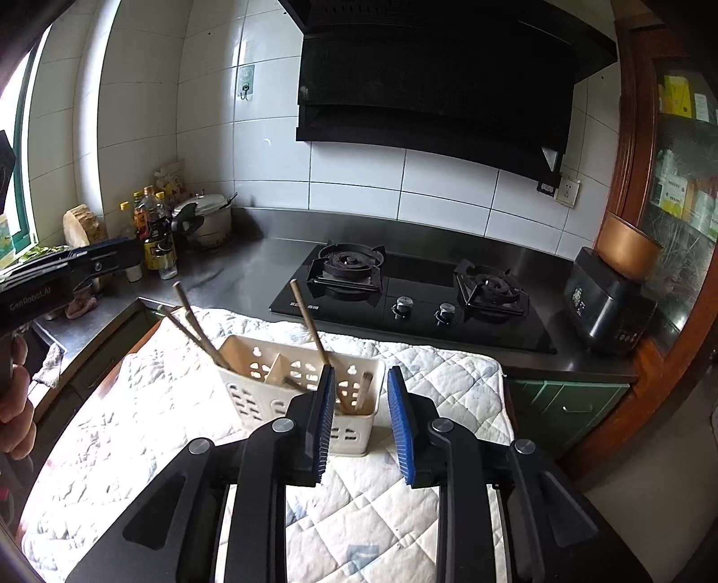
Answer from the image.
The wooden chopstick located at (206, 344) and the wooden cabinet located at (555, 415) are 34.1in apart.
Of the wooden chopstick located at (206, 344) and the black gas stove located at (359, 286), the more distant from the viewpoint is the black gas stove.
